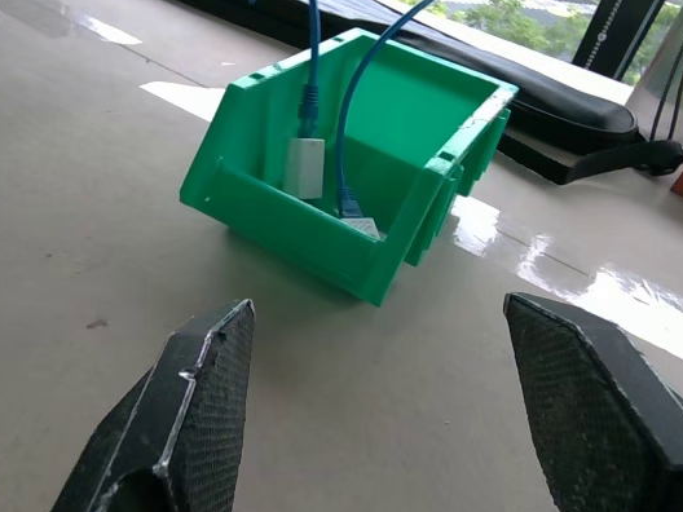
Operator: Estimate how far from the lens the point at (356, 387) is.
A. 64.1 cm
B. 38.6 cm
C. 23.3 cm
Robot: C.
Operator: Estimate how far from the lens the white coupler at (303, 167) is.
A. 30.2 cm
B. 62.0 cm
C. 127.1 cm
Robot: A.
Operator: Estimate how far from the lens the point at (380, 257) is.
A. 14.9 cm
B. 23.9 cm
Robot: B.
